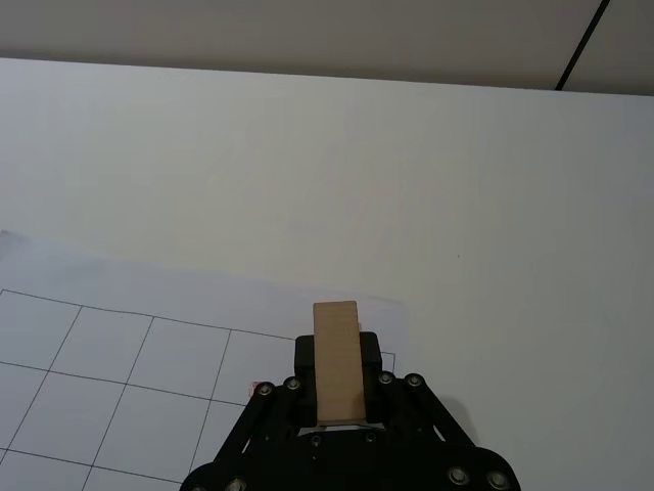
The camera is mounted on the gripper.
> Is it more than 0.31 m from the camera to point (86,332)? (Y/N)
N.
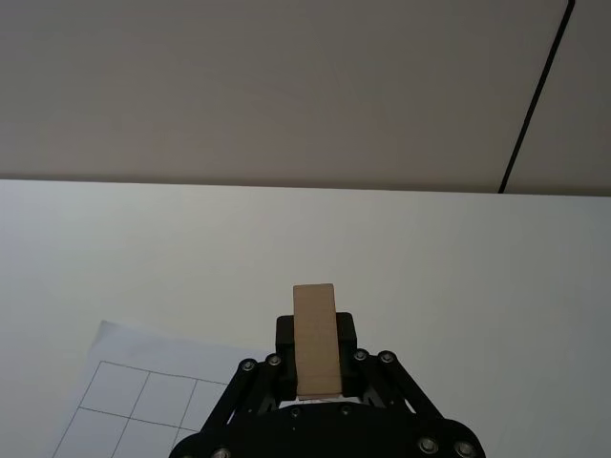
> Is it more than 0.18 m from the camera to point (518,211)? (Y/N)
Y.
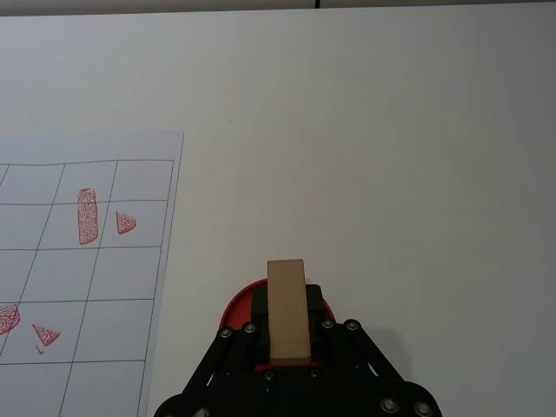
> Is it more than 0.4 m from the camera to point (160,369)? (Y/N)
N.
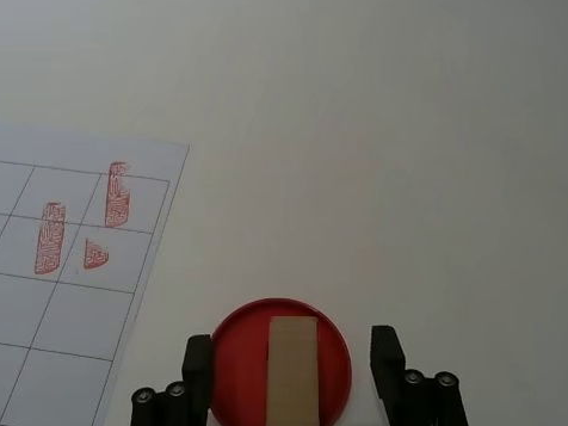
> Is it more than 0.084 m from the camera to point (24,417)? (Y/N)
Y.
